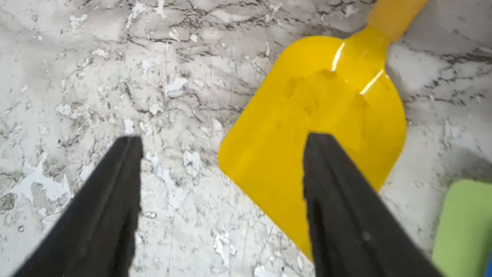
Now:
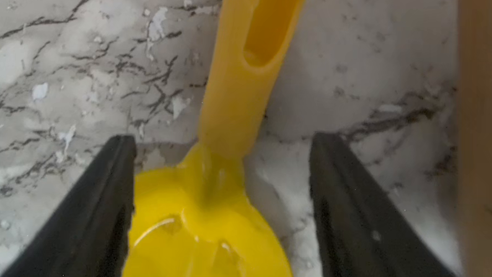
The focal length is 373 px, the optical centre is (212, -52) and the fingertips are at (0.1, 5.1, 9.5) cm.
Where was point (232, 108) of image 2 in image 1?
[397, 9]
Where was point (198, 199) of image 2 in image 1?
[351, 62]
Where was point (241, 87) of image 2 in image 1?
[405, 1]
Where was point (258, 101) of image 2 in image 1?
[412, 12]
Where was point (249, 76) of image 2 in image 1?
out of view
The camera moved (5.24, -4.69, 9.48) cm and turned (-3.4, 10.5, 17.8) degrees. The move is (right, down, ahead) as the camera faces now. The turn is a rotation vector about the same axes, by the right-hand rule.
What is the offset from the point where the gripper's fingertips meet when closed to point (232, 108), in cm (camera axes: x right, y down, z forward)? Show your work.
In image 1: (397, 9)
Lens distortion: small
Without the rotation = (397, 9) rotated by (3.4, -10.5, -17.8) degrees = (324, -62)
Disparity in y = -62 − 108 = -170 px
Pixels from centre = -62 − (-52) = -10 px
Depth = (focal length × move down − pixels from centre × move ahead) / disparity = (373 × (-4.69) − (-10) × 9.48) / (-170) = (-1749.37 − (-94.8)) / (-170) = -1654.57 / (-170) = 9.7 cm
Right of the camera ≈ 0.5 cm
Down from the camera ≈ 3.9 cm
Offset = (right, down, depth) − fingertips = (0.5, 3.9, 9.7) − (0.1, 5.1, 9.5) = (0.4, -1.2, 0.2) cm
Would closing now pinch that exact spot? maybe
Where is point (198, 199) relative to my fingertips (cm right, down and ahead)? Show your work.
In image 1: (351, 62)
Lens distortion: small
Without the rotation = (351, 62) rotated by (3.4, -10.5, -17.8) degrees = (300, -1)
Disparity in y = -1 − 199 = -200 px
Pixels from centre = -1 − (-52) = 51 px
Depth = (focal length × move down − pixels from centre × move ahead) / disparity = (373 × (-4.69) − 51 × 9.48) / (-200) = (-1749.37 − 483.48) / (-200) = -2232.85 / (-200) = 11.2 cm
Right of the camera ≈ -0.4 cm
Down from the camera ≈ 7.0 cm
Offset = (right, down, depth) − fingertips = (-0.4, 7.0, 11.2) − (0.1, 5.1, 9.5) = (-0.5, 1.9, 1.7) cm
Would closing now pinch that exact spot? no
